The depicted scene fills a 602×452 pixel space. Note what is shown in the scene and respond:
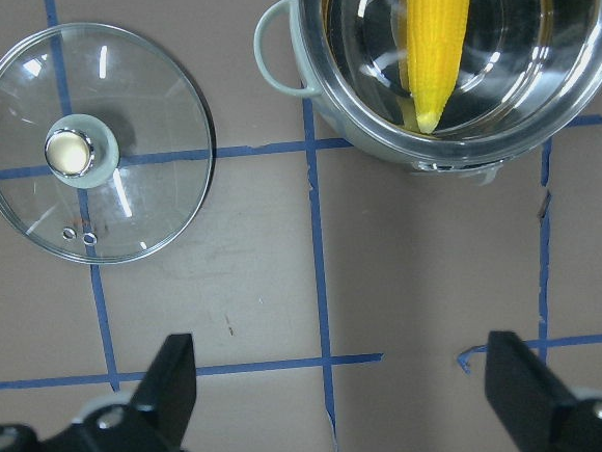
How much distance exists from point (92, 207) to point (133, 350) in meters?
0.158

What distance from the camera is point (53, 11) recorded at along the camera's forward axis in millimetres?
454

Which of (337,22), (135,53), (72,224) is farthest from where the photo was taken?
(72,224)

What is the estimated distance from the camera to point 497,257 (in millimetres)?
499

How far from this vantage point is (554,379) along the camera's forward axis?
11.4 cm

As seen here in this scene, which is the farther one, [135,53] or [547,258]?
[547,258]

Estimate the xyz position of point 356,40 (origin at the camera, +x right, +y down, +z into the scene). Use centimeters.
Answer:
(4.8, -16.0, 41.7)

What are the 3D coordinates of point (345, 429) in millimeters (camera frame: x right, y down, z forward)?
(49, 225, 537)

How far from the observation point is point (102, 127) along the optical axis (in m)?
0.441

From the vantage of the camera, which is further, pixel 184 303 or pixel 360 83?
pixel 184 303

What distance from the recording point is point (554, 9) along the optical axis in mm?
375

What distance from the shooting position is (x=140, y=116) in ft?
1.550

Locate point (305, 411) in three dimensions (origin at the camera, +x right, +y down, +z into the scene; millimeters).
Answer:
(5, 204, 533)

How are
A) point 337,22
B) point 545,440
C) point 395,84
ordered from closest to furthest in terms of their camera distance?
point 545,440, point 337,22, point 395,84

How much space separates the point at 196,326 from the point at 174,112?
221 mm

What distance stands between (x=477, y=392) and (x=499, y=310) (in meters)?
0.096

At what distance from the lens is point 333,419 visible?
535mm

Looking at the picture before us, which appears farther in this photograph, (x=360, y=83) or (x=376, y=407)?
(x=376, y=407)

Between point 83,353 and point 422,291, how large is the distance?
36.6cm

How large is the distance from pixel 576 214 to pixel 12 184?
0.567 m

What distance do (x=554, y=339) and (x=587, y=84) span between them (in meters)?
0.286

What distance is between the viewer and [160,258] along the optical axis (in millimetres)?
500

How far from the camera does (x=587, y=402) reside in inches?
4.10
